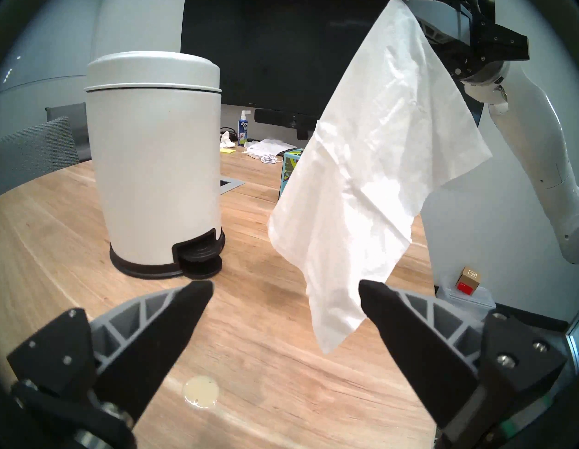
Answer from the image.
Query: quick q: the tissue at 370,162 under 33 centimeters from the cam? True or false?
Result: true
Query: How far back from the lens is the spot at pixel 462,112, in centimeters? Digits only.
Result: 13.4
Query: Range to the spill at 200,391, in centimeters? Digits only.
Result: 17.8
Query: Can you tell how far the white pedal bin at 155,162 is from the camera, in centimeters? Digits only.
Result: 22.7
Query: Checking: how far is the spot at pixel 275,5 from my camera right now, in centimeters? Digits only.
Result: 94.2
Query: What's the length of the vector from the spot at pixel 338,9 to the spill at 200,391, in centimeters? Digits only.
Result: 136.4
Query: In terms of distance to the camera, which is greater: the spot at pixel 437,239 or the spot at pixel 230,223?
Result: spot at pixel 437,239
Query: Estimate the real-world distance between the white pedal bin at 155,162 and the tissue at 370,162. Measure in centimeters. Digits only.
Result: 21.6
